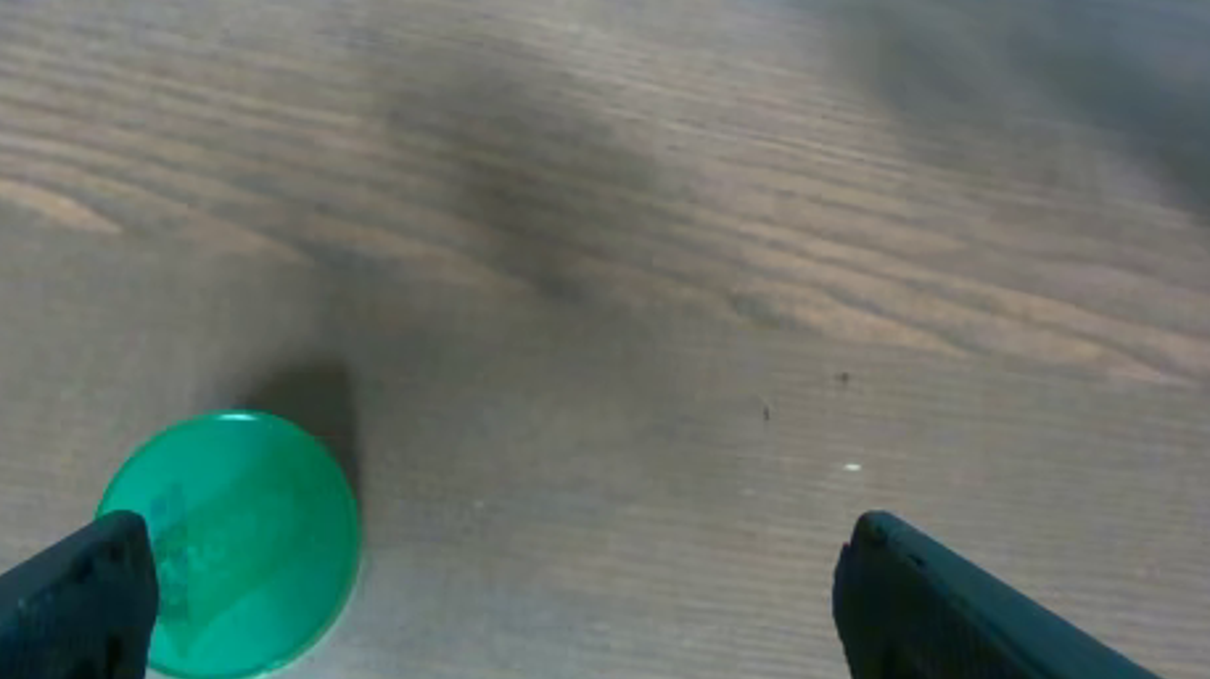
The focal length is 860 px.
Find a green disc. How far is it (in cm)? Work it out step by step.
Position in the image: (233, 484)
Edges: (195, 418), (282, 664)
Size in pixels = sqrt((282 - 195)^2 + (664 - 418)^2) = 261 px
True size ≈ 6.3 cm
Distance from the camera = focal length * true size / size in pixels = 860 * 6.3 / 261 = 20.8 cm
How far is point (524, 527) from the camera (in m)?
0.30
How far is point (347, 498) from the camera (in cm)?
21.9
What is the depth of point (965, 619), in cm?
7.1
